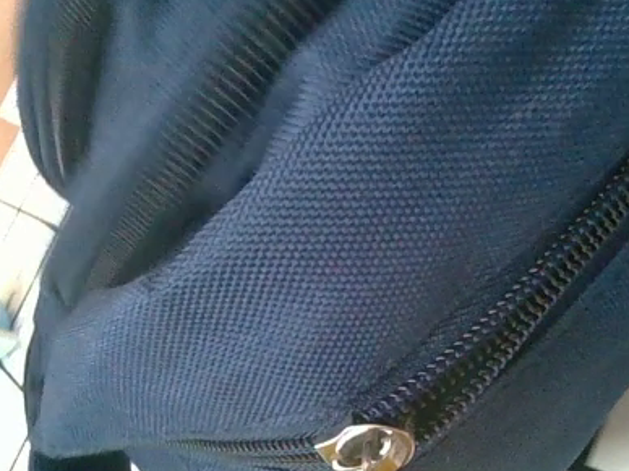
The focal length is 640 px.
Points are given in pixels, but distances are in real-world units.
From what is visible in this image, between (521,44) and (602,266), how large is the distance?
42 millimetres

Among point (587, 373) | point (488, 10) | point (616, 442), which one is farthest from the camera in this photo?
point (616, 442)

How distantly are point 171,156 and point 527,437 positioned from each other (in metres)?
0.084

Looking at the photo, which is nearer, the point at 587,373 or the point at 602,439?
the point at 587,373

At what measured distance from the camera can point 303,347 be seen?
0.083m

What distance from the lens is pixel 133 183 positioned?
0.094 m

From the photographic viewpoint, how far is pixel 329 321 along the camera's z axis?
3.19 inches

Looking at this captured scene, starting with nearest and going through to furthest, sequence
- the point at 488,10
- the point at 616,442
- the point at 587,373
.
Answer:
the point at 488,10 → the point at 587,373 → the point at 616,442

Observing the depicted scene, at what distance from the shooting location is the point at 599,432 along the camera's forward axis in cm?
15.8

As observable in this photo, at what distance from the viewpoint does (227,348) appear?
86 millimetres

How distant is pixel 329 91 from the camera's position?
78 mm

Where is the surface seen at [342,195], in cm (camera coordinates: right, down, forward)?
(0.3, -0.5, 7.7)

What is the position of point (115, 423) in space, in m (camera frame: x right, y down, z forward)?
(-0.031, 0.030, 0.101)

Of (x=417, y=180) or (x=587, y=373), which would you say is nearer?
(x=417, y=180)

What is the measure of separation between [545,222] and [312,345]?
35 mm

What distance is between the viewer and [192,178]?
0.302 feet

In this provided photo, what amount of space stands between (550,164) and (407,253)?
2.1cm

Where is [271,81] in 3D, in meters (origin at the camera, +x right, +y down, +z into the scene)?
(-0.005, -0.020, 0.084)

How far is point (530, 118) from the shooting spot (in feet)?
0.254

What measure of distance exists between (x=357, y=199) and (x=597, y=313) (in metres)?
0.056

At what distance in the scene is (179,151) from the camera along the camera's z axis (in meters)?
0.090

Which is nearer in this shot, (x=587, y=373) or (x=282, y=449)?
(x=282, y=449)
